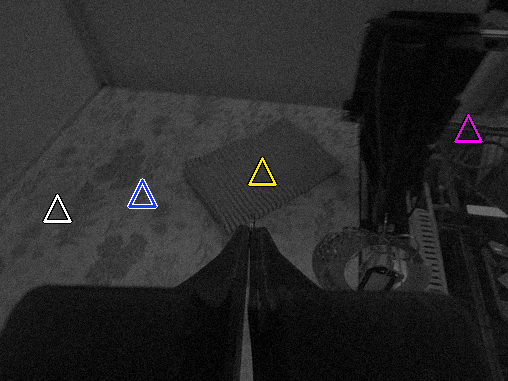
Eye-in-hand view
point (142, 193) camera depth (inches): 24.3
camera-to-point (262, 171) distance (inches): 24.9
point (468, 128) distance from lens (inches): 28.6
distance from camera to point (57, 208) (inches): 23.6
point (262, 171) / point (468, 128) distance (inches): 20.2
